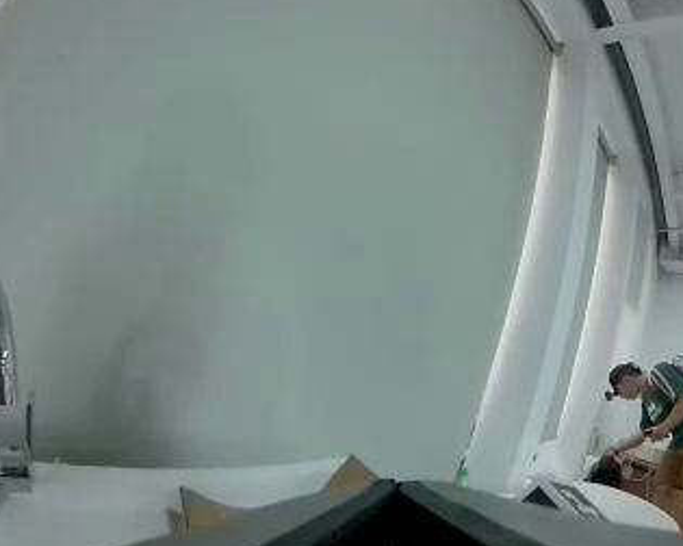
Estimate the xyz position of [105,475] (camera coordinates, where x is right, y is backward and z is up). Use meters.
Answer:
(-0.332, -0.351, -0.254)

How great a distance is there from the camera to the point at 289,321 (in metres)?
0.659

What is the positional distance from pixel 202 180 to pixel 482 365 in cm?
99.6

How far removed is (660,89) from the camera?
4.030 feet

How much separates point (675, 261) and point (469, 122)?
290.5cm

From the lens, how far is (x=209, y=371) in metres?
0.575

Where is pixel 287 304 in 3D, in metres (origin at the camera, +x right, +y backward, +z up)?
(-0.109, -0.654, -0.061)

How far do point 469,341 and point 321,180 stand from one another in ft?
2.243

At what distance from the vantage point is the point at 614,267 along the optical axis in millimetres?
1477

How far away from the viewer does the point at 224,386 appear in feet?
1.937

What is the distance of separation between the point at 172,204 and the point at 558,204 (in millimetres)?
1160

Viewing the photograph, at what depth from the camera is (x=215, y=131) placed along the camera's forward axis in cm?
56.0

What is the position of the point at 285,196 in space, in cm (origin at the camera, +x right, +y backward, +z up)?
(-10.9, -63.9, 14.8)

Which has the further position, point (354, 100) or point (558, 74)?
point (558, 74)

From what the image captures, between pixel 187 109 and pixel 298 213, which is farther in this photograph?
pixel 298 213

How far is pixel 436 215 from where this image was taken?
2.818ft

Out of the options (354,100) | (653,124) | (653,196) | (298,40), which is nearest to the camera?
(298,40)

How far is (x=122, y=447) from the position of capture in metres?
0.479

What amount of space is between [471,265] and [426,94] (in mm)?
508

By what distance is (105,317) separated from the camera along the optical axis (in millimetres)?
475

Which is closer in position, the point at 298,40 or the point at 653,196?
the point at 298,40

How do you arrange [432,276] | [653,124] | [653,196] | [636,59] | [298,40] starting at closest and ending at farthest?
[298,40], [432,276], [636,59], [653,124], [653,196]

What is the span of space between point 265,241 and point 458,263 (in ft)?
1.859
